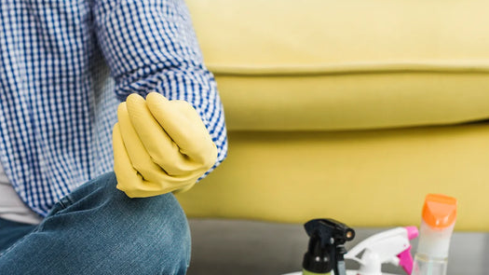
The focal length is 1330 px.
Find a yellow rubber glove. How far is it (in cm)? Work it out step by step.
Location: (159, 145)
Endpoints: (120, 103), (195, 182)
Span in the image = √((195 − 120)² + (182 − 103)²) = 109 px
Physical span ≈ 12.4 cm
Distance from the camera = focal length × physical span ÷ span in the image = 1330 × 12.4 ÷ 109 = 151.3 cm
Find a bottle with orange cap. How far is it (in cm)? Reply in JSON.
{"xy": [432, 253], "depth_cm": 176.5}
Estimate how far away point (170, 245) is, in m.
1.636
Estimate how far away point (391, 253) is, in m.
1.782
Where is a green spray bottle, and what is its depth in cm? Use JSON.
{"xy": [323, 267], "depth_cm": 172.4}
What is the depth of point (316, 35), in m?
2.084
